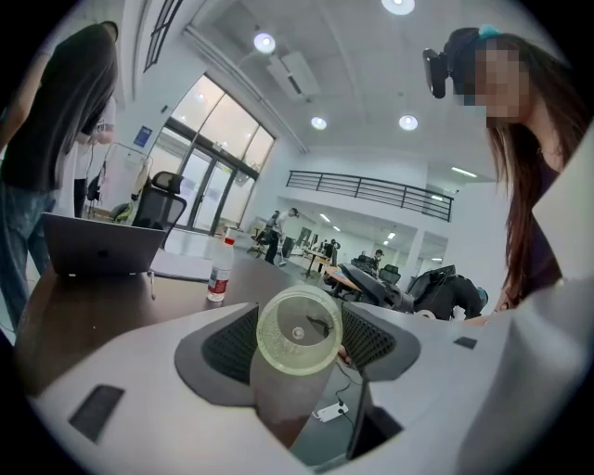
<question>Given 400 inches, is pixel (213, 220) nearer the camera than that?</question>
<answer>Yes.</answer>
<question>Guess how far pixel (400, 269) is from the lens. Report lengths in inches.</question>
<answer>175 inches.</answer>
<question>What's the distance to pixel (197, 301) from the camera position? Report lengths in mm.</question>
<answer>361 millimetres, roughly.</answer>
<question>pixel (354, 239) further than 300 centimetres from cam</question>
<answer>Yes.</answer>
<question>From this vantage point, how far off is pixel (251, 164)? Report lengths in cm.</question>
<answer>It's 437 centimetres away.</answer>
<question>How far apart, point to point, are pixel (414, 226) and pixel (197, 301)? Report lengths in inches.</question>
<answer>Estimated: 190 inches.</answer>
